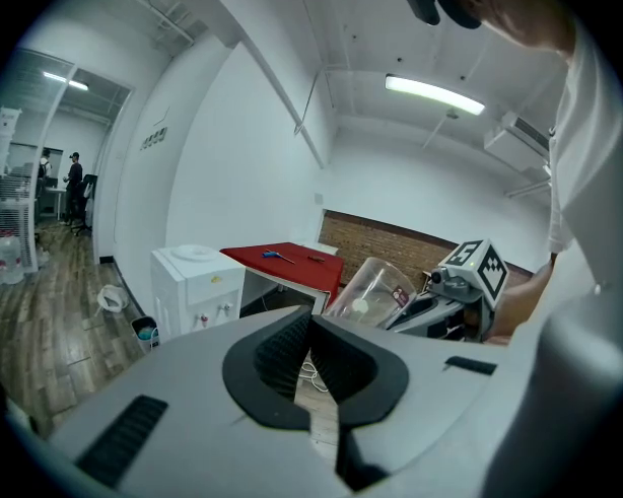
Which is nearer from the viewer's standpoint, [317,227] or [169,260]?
[169,260]

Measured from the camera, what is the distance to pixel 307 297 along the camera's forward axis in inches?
89.40

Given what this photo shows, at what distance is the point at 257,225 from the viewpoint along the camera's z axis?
1.35m

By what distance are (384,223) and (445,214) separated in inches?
47.47

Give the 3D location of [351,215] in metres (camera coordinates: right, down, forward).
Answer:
(0.774, -0.644, 2.862)

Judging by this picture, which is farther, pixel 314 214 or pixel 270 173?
pixel 314 214

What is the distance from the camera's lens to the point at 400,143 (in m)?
2.33

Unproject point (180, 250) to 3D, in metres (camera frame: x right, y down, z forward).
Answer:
(-0.506, 0.008, 0.483)

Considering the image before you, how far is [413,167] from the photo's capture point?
2.32 meters

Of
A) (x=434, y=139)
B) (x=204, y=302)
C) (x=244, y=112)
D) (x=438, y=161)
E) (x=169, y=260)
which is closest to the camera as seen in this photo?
(x=169, y=260)

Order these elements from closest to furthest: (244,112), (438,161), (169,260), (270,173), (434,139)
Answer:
1. (169,260)
2. (244,112)
3. (270,173)
4. (434,139)
5. (438,161)

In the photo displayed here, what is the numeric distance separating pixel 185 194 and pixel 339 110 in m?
2.84

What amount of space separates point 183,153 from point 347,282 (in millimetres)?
3019

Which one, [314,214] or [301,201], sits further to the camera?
[314,214]

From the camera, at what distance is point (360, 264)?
2894 mm

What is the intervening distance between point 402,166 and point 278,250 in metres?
2.67

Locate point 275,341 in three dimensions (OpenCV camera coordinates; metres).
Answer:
(-0.018, 0.048, 0.072)

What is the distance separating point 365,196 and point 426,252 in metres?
1.59

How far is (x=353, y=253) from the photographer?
291.1 centimetres

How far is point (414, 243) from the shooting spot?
8.542 ft

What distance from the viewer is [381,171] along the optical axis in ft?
8.16

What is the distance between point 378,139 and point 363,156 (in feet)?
1.64

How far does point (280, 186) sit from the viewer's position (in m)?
1.51
